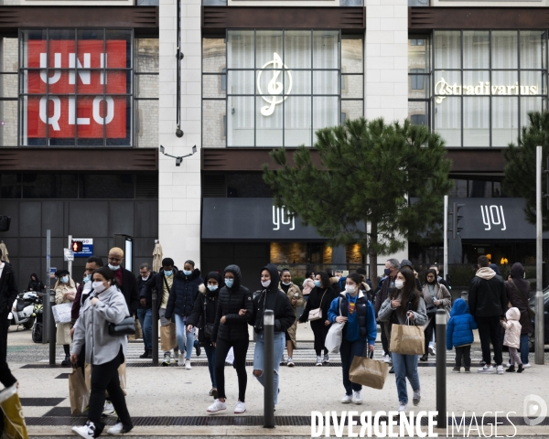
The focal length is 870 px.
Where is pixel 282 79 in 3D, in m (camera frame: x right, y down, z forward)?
(0.31, -5.53, 34.12)

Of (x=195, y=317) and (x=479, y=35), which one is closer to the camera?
(x=195, y=317)

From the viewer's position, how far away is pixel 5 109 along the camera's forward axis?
112 ft

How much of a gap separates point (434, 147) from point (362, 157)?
223cm

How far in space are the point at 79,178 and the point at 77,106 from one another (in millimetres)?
3249

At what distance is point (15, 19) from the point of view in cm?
3362

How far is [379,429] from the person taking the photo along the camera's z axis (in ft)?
30.2

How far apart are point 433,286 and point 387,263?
9.31 feet

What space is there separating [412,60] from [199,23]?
8.54 meters

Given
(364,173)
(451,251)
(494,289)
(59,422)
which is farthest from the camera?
(451,251)

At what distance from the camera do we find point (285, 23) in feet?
111

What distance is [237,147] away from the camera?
33.9 metres

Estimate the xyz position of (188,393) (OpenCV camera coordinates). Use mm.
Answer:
(-1169, 2357, 11727)

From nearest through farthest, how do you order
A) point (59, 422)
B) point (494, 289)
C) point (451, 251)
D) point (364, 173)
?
1. point (59, 422)
2. point (494, 289)
3. point (364, 173)
4. point (451, 251)

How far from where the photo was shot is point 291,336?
15695mm

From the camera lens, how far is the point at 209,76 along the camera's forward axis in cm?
3428

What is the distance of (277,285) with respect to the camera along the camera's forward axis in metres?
10.4

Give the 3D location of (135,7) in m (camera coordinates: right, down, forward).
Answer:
(-5.41, -8.27, 33.84)

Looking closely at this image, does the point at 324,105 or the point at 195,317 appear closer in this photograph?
the point at 195,317

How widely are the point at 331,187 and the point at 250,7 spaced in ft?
35.3

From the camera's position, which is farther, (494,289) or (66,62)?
(66,62)

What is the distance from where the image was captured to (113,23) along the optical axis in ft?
110

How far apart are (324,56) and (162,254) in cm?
1003
